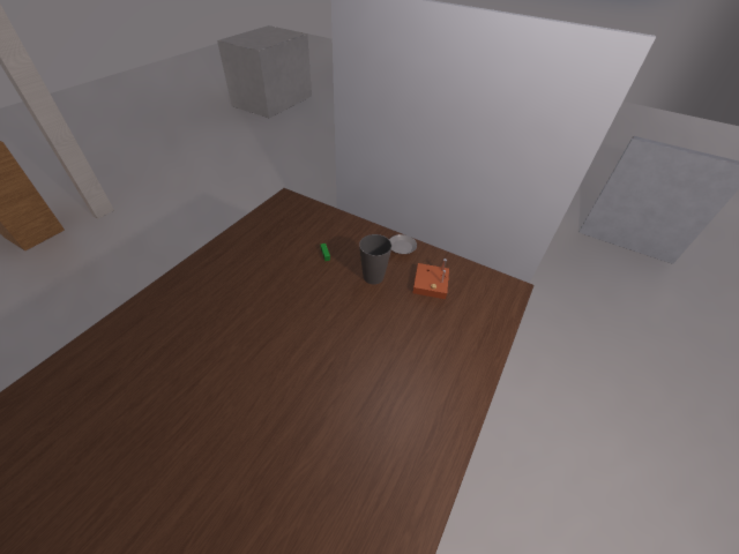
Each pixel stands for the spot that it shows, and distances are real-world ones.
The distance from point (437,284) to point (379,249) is 18.6 centimetres.
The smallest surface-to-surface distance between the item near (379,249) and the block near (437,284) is 8.4 centimetres.
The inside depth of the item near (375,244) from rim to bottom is 11.7 centimetres.
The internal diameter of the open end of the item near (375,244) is 8.3 centimetres.
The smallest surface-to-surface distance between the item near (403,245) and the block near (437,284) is 5.6 centimetres.
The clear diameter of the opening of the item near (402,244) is 8.7 centimetres.
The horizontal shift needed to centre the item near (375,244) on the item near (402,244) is 15.8 centimetres.
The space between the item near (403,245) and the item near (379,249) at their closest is 8.1 centimetres.
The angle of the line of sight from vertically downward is 44°.
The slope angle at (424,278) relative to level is 0°.
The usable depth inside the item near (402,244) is 1.1 centimetres.
